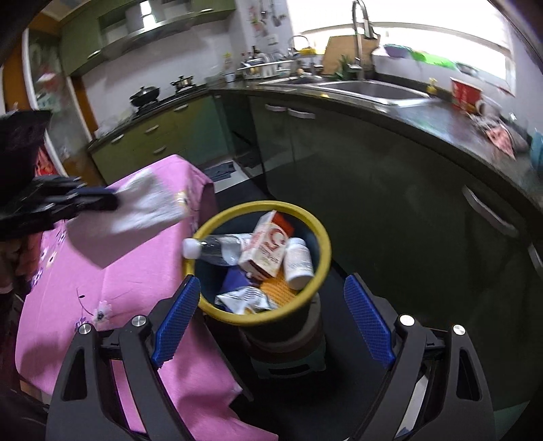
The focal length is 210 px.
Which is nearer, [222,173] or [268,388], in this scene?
[268,388]

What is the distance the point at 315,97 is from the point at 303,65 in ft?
3.170

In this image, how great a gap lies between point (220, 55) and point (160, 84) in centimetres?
72.4

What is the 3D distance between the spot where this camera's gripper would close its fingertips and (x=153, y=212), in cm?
11.9

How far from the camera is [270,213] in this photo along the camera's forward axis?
36.4 cm

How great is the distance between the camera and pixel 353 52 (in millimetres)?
700

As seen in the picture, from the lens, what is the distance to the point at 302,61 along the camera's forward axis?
1113 millimetres

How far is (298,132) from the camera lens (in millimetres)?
703

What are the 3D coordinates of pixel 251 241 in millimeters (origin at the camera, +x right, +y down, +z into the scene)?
(-29, 29, 332)

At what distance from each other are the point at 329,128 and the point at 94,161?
196.8cm

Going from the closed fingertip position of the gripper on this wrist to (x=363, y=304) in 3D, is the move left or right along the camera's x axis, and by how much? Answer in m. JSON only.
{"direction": "right", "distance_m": 0.043}

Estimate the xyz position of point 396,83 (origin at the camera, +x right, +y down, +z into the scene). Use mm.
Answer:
(569, -631, 655)

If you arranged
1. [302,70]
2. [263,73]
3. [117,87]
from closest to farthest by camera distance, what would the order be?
[302,70] < [263,73] < [117,87]

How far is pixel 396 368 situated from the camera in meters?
0.046

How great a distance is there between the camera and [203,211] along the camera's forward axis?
55.6cm

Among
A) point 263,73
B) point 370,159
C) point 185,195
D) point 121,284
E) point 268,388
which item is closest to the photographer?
point 121,284

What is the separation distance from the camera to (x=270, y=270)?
313 millimetres

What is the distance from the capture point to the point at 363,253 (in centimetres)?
66.4

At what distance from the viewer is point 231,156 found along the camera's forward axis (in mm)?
1963

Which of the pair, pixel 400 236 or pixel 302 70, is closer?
pixel 400 236

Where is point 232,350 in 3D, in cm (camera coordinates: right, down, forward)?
(-15.8, 54.2, 76.8)

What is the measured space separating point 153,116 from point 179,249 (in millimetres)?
1713

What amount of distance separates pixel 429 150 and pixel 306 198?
0.633 metres

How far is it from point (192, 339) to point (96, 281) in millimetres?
201

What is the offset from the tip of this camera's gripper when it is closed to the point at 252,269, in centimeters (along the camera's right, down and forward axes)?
(-2.7, 3.2, 18.0)

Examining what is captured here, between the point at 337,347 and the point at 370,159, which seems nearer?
the point at 370,159

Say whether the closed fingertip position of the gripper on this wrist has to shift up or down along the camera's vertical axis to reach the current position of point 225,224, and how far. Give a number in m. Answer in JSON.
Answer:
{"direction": "up", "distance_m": 0.034}
